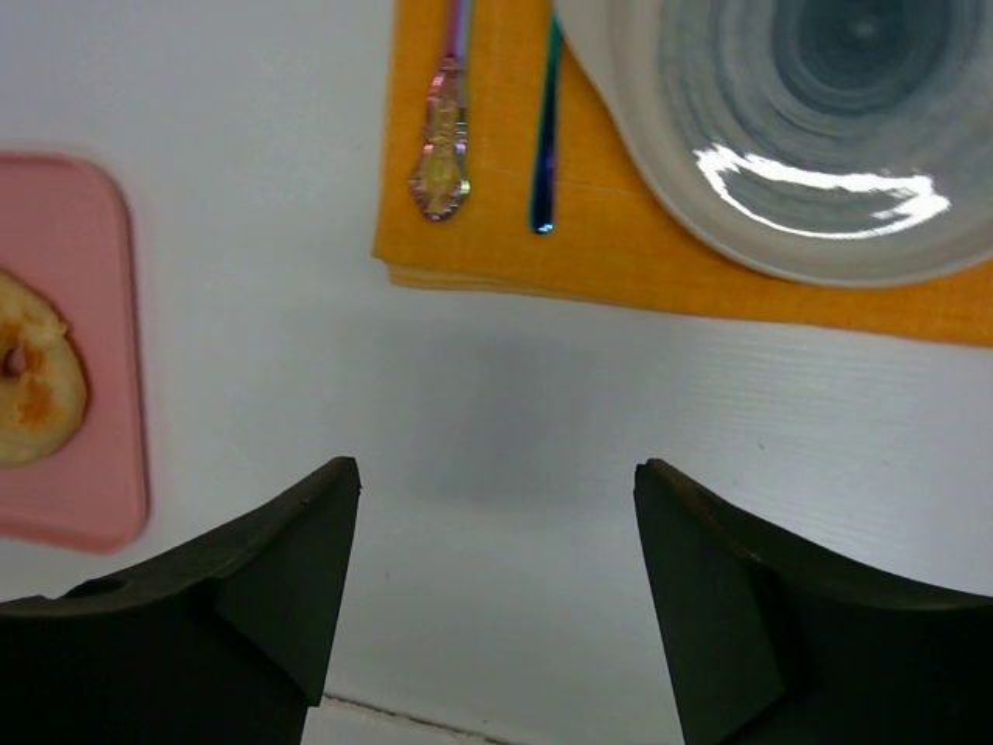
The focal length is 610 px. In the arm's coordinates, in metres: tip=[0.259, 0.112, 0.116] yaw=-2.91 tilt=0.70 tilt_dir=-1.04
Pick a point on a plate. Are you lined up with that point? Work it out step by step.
Plate: at (812, 132)
Going straight down, the gripper lands at: (569, 372)
Offset right in the picture ≈ 0.092 m
Offset up in the picture ≈ 0.098 m
Picture right, in the arm's axes = (cos(yaw), sin(yaw)) = (cos(-2.91), sin(-2.91)) = (-0.973, -0.230)
Picture up, in the arm's axes = (-sin(yaw), cos(yaw)) = (0.230, -0.973)
Move = offset right × picture right + offset up × picture up = 0.092 × (-0.973, -0.230) + 0.098 × (0.230, -0.973) = (-0.067, -0.117) m
New position = tip + move = (0.259, 0.112) + (-0.067, -0.117) = (0.192, -0.005) m
Distance to move = √((-0.067)² + (-0.117)²) = 0.135 m
Lined up (within 0.02 m)? 0.135 ≥ 0.02, so no
